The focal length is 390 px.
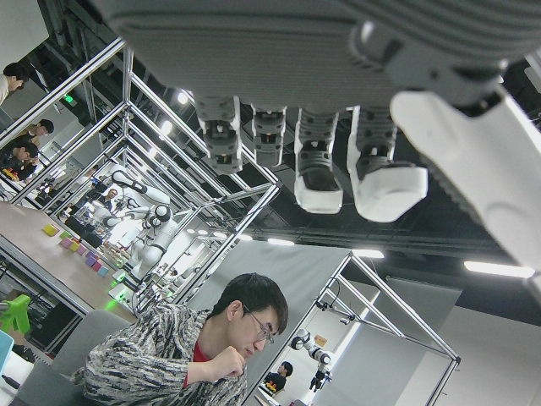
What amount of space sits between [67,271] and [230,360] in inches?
65.52

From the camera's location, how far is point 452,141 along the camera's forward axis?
0.289 feet

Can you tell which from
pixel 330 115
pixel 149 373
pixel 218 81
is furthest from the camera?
pixel 149 373

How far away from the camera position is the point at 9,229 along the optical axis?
2237 mm

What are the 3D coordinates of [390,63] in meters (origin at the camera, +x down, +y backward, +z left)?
(-0.027, -0.077, -0.023)

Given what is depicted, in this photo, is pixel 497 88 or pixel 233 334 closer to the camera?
pixel 497 88

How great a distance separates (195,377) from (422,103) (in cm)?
117.9

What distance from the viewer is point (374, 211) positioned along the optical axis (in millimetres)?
175

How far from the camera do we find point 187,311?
1.285m

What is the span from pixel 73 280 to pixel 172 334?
135.3cm

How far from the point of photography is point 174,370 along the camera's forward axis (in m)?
1.092

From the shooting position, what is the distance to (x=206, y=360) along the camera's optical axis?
1.260 meters

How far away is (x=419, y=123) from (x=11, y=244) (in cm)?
225.4

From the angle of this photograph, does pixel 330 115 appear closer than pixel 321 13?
No

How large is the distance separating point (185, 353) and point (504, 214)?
1.237 metres

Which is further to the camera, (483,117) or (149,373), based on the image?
(149,373)

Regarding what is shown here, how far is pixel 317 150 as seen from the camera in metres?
0.202

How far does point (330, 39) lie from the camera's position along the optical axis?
0.254 ft

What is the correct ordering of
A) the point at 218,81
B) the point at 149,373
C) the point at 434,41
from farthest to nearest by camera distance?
the point at 149,373 → the point at 218,81 → the point at 434,41

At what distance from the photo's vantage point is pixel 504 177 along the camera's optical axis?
0.279ft

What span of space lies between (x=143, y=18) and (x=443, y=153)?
7.2 centimetres

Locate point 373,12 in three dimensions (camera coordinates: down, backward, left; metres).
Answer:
(-0.032, -0.065, -0.017)

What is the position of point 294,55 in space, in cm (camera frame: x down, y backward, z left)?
(-3.1, -8.3, -0.5)
